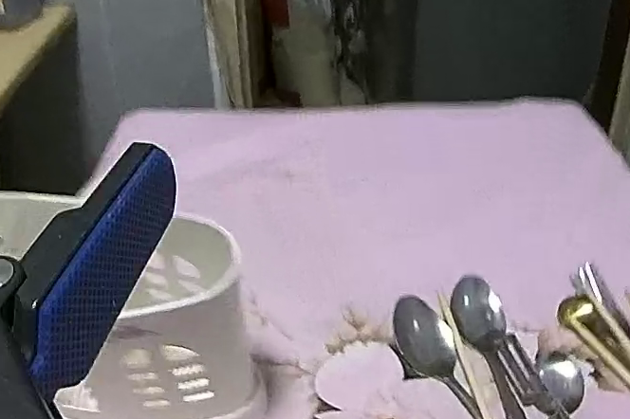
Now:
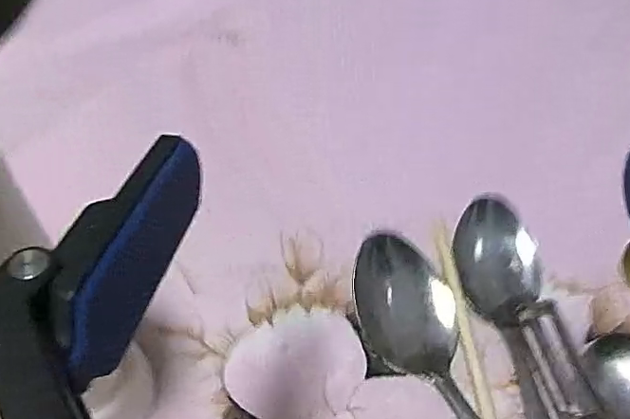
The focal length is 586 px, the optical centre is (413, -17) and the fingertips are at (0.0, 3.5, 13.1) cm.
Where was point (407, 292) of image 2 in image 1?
[427, 329]
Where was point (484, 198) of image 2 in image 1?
[467, 276]
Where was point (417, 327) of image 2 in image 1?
[434, 348]
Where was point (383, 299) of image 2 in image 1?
[413, 331]
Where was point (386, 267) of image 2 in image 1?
[413, 315]
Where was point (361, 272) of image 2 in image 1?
[397, 319]
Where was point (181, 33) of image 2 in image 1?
[248, 169]
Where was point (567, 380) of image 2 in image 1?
[525, 379]
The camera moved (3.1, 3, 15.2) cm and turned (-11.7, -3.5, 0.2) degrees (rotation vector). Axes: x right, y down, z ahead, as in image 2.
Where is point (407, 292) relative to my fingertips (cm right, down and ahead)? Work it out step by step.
In image 1: (427, 329)
Lens distortion: too large to triangulate
Depth by eye ≈ 19.2 cm
Right of the camera ≈ -0.2 cm
Down from the camera ≈ 11.3 cm
From the fingertips = (right, down, depth) - fingertips = (-0.2, 11.3, 19.2) - (0.0, 3.5, 13.1) = (-0.2, 7.8, 6.1) cm
Between the fingers? no
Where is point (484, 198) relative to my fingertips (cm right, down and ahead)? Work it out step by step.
In image 1: (467, 276)
Lens distortion: too large to triangulate
Depth by eye ≈ 23.3 cm
Right of the camera ≈ 3.0 cm
Down from the camera ≈ 9.0 cm
From the fingertips = (right, down, depth) - fingertips = (3.0, 9.0, 23.3) - (0.0, 3.5, 13.1) = (3.0, 5.5, 10.2) cm
Between the fingers? no
